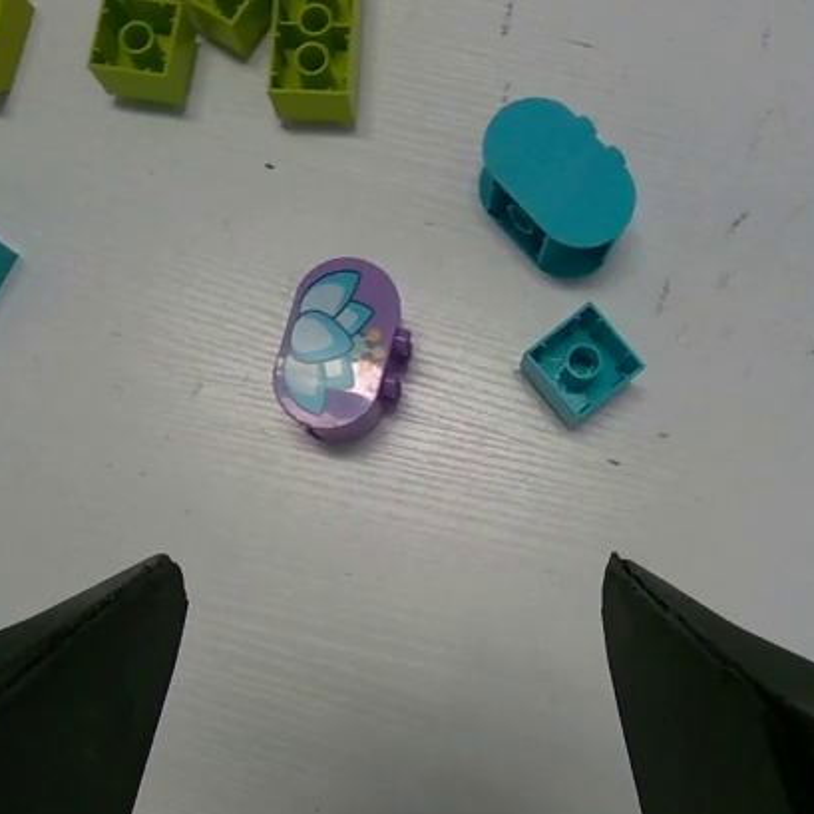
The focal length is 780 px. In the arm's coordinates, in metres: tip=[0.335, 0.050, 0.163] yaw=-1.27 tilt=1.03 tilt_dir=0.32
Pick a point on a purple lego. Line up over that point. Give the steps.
Purple lego: pixel (347, 343)
Where the gripper would land: (416, 587)
Gap right in the image ≈ -0.024 m
Gap up in the image ≈ 0.084 m
Image right, in the arm's axes = (cos(yaw), sin(yaw)) = (cos(-1.27), sin(-1.27)) = (0.296, -0.955)
Image up, in the arm's axes = (-sin(yaw), cos(yaw)) = (0.955, 0.296)
Move = gap right * image right + gap up * image up = -0.024 * (0.296, -0.955) + 0.084 * (0.955, 0.296) = (0.073, 0.048) m
Goal = tip + move = (0.335, 0.050) + (0.073, 0.048) = (0.408, 0.098) m
Length of the move = sqrt(0.073^2 + 0.048^2) = 0.087 m
Lined up before the move (within 0.02 m)? 0.087 >= 0.02, so no
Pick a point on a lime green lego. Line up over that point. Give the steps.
Lime green lego: pixel (315, 50)
Where the gripper would land: (416, 587)
Gap right in the image ≈ -0.041 m
Gap up in the image ≈ 0.203 m
Image right, in the arm's axes = (cos(yaw), sin(yaw)) = (cos(-1.27), sin(-1.27)) = (0.296, -0.955)
Image up, in the arm's axes = (-sin(yaw), cos(yaw)) = (0.955, 0.296)
Move = gap right * image right + gap up * image up = -0.041 * (0.296, -0.955) + 0.203 * (0.955, 0.296) = (0.182, 0.099) m
Goal = tip + move = (0.335, 0.050) + (0.182, 0.099) = (0.517, 0.149) m
Length of the move = sqrt(0.182^2 + 0.099^2) = 0.207 m
Lined up before the move (within 0.02 m)? 0.207 >= 0.02, so no
